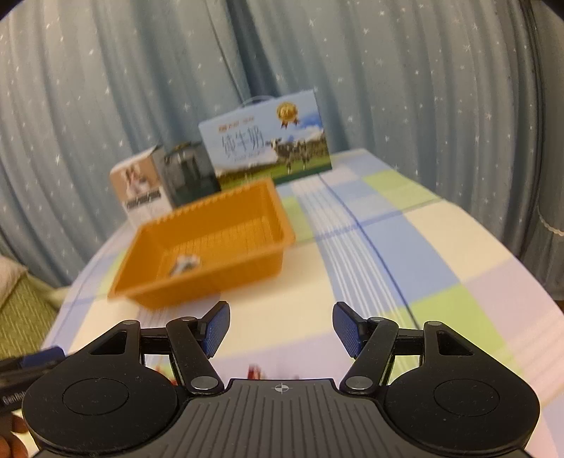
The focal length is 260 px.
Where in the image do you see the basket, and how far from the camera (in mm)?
(226, 278), 332 mm

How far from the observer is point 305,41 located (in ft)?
1.989

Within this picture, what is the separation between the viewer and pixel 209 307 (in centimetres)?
33.8

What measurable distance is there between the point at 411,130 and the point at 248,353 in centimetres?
83.2

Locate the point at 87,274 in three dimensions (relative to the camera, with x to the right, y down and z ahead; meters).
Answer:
(-0.488, 0.077, 0.522)

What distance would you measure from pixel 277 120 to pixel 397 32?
1.791ft

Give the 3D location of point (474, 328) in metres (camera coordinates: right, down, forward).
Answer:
(0.189, 0.083, 0.198)

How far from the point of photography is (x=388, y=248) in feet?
1.100

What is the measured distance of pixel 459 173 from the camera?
0.901 metres

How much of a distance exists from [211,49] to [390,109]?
57.4 cm

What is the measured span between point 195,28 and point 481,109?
1.022 meters

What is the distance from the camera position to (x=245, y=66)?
25.59 inches

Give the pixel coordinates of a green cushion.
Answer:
(21,317)

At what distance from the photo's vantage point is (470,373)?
0.167ft

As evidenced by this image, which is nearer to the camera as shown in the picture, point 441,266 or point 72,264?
point 441,266

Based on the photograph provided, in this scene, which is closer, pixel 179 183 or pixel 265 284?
pixel 265 284

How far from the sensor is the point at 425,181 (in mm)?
898

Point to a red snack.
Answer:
[255, 372]

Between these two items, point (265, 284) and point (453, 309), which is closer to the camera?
point (453, 309)

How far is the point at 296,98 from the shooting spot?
1.733 feet
